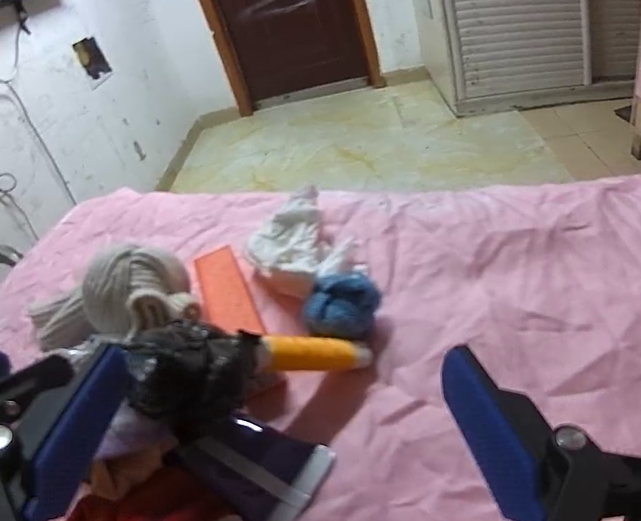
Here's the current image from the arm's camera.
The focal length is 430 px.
point 374,277/point 598,315 farther from lens	point 374,277
lens-to-point 365,334 distance	20.3cm
farther target (point 517,175, point 300,326)	point 517,175
nearest pick (point 413,275, point 422,388)	point 422,388
